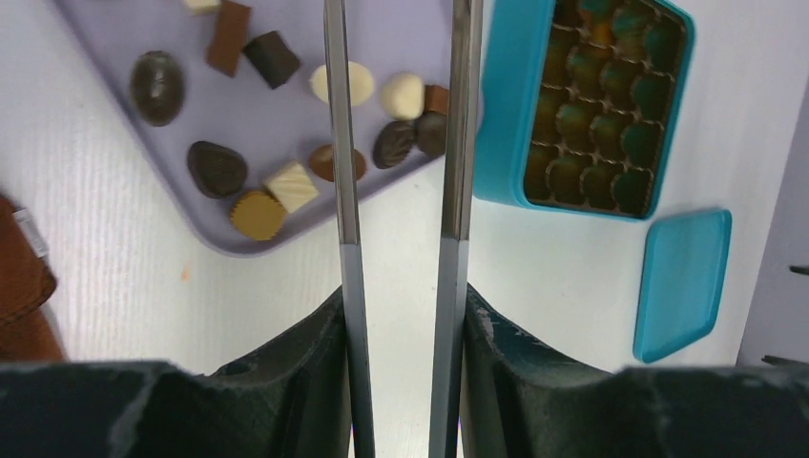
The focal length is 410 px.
### Where is the brown cloth at pixel (x=29, y=343) vertically in the frame compared to the white tag at pixel (x=24, y=218), up or down?
a) down
b) up
a

### which way does the brown cloth at pixel (x=29, y=343) need to move to get to the lilac tray at pixel (x=268, y=123)? left or right?
a) left
b) right
b

### The chocolate at pixel (x=277, y=62) is fixed in place; which horizontal direction should the brown cloth at pixel (x=29, y=343) be shifted to reach it?
a) right
b) left
a

### Is the gripper located right or left of the white tag at pixel (x=24, y=218) in the camera view?
a) right
b) left
a

